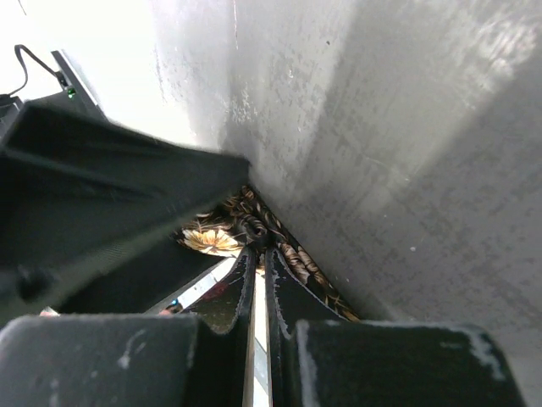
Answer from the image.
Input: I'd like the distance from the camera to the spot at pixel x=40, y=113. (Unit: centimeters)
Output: 11.4
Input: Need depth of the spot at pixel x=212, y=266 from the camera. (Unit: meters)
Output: 0.161
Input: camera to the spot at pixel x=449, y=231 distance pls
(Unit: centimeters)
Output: 7.0
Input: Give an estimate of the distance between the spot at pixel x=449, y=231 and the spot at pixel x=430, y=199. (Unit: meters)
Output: 0.008
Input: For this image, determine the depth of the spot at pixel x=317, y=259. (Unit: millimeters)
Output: 126
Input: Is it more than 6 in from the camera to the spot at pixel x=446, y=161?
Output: nope
